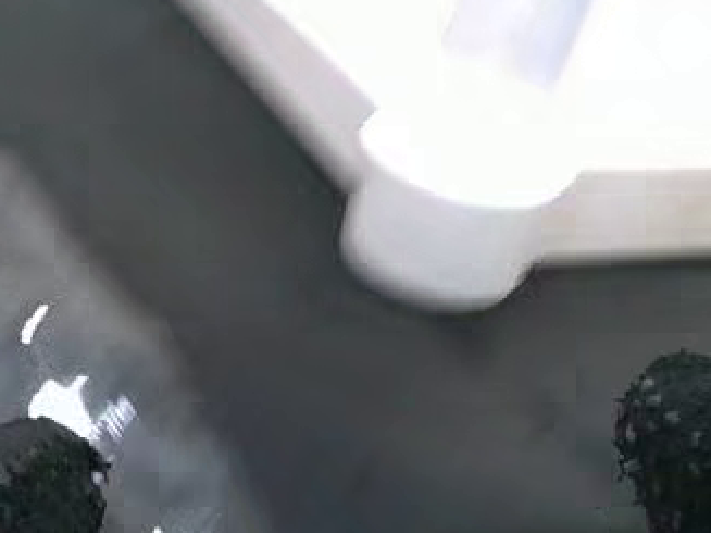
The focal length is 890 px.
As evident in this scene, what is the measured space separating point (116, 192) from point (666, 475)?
20.9 cm

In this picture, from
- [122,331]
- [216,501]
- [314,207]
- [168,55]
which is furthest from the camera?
[168,55]

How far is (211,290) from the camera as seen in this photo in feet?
0.786

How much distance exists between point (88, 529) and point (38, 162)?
0.193 m

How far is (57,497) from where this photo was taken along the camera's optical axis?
8.7cm

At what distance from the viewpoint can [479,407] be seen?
0.765ft

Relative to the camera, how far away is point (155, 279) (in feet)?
0.771

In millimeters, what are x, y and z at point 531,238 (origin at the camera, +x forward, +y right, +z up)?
(275, 53, 8)

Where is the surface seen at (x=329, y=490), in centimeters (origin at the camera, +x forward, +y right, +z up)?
(19.1, -0.6, -4.9)

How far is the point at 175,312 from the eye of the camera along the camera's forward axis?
22.7 centimetres

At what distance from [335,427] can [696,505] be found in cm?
13.0

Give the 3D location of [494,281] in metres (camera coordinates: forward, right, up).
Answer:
(0.271, 0.042, -0.005)

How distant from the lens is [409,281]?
0.266 meters

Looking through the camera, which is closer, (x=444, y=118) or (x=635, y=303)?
(x=444, y=118)

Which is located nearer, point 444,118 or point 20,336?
point 20,336

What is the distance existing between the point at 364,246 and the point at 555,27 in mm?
80

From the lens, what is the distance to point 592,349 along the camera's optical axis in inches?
10.74

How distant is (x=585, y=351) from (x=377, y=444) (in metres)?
0.091

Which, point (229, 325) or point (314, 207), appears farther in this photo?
point (314, 207)

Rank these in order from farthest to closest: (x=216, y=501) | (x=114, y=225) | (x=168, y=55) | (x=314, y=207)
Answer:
(x=168, y=55)
(x=314, y=207)
(x=114, y=225)
(x=216, y=501)

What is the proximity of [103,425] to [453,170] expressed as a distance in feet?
0.403

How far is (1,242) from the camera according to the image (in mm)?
227

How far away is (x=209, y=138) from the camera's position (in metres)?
0.315
